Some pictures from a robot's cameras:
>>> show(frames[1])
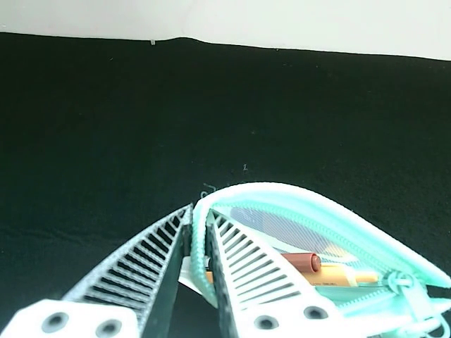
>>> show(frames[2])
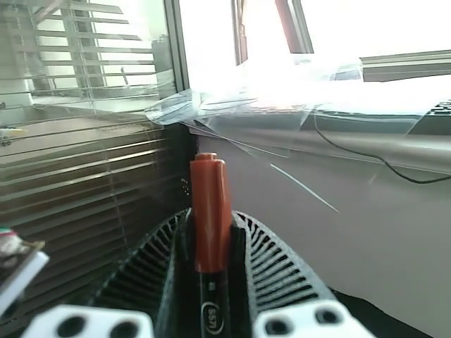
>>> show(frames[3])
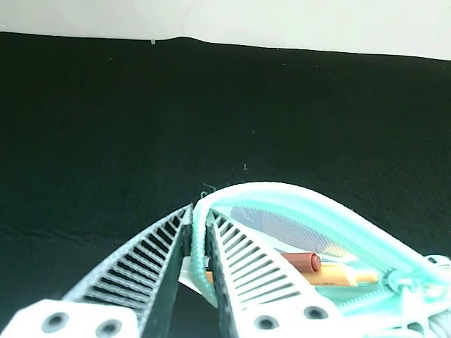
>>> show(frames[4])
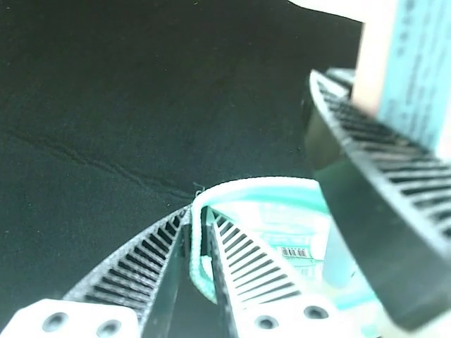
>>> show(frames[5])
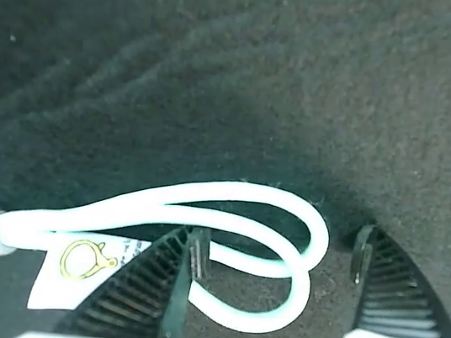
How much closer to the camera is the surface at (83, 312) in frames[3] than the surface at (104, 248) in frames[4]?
21.6 centimetres
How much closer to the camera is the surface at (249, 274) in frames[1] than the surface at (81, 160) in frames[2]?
48.4 centimetres
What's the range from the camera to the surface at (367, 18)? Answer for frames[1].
38.2 centimetres
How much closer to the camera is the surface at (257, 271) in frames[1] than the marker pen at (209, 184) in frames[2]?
3.0 centimetres
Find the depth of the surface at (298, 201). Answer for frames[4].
16.1 centimetres
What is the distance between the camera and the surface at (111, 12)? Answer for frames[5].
12.2 centimetres
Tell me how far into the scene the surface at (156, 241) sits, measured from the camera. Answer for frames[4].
11.5 centimetres
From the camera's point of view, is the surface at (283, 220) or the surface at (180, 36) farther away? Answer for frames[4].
the surface at (180, 36)
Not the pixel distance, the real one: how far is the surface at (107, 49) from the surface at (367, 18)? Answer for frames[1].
30.9 centimetres
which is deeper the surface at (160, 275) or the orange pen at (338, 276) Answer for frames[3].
the orange pen at (338, 276)
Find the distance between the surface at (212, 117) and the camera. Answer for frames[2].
51.2 centimetres
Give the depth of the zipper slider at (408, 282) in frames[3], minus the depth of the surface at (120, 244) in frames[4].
-16.2 centimetres
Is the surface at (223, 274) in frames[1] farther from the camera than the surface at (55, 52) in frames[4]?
no
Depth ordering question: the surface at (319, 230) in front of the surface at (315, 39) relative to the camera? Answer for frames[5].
no
